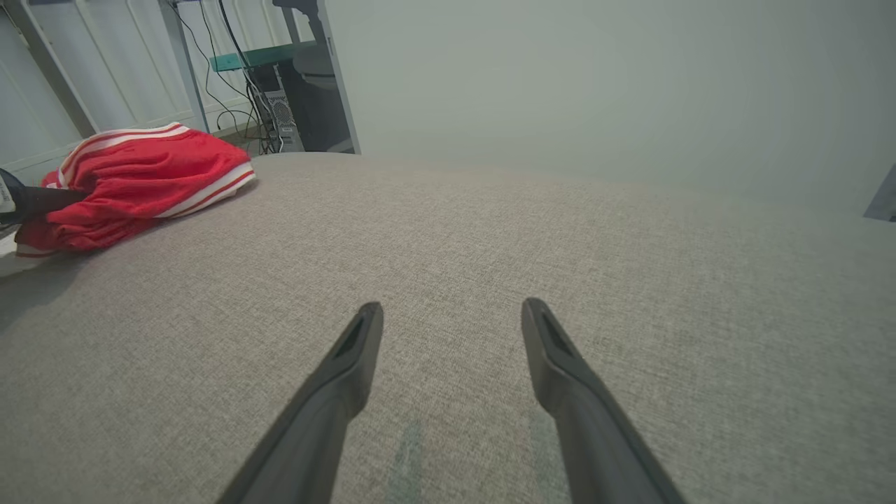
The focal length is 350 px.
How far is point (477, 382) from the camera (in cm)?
14.1
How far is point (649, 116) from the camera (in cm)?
51.1
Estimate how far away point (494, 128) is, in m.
0.66
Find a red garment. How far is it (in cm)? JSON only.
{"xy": [157, 172], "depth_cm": 30.9}
